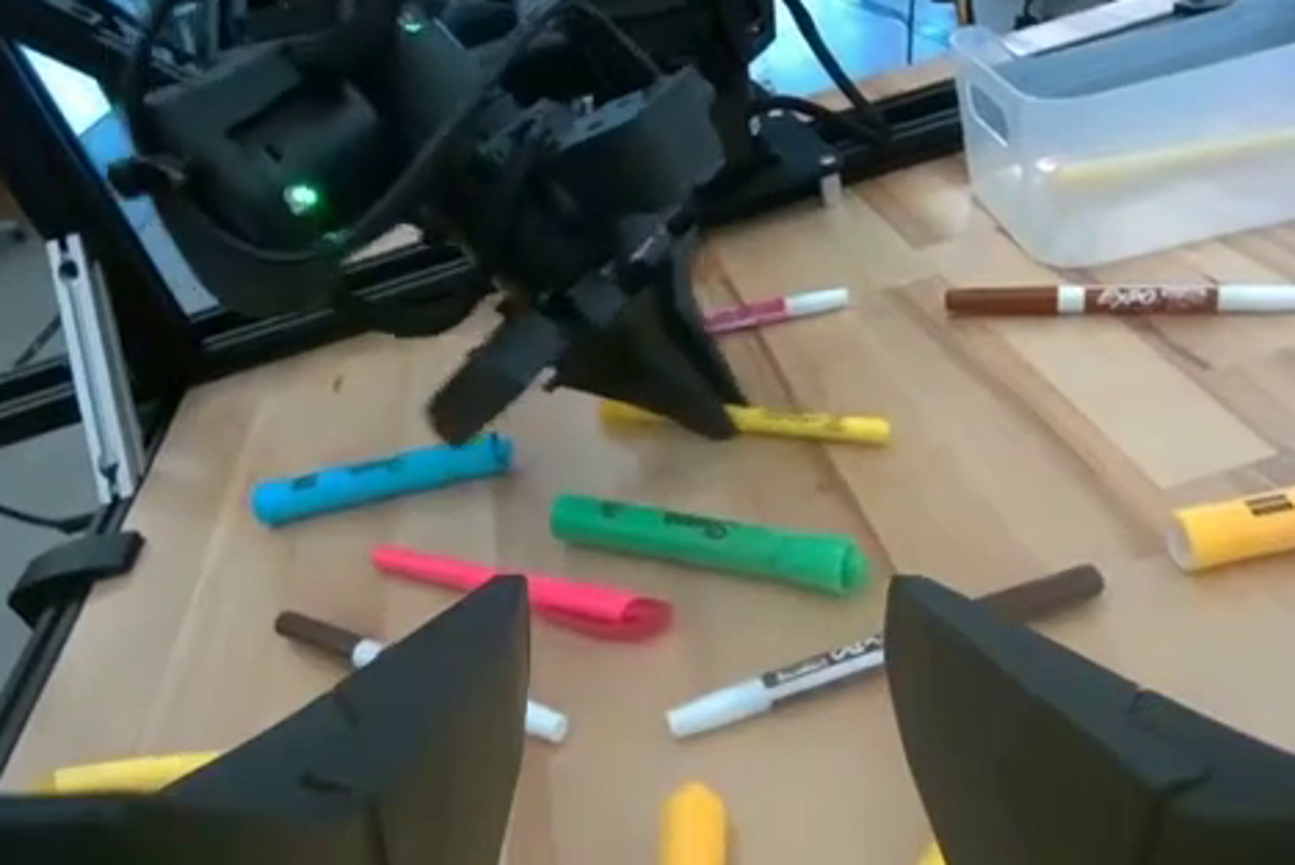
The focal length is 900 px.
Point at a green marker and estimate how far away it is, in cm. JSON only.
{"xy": [799, 556], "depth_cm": 29.5}
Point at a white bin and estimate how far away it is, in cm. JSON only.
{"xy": [1266, 111], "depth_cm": 36.3}
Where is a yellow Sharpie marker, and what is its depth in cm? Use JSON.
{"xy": [757, 424], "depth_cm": 37.1}
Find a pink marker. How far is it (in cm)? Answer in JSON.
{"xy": [597, 609], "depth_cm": 30.4}
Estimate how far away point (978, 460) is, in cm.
32.9
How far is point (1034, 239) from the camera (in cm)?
42.2
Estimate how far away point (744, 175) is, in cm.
52.8
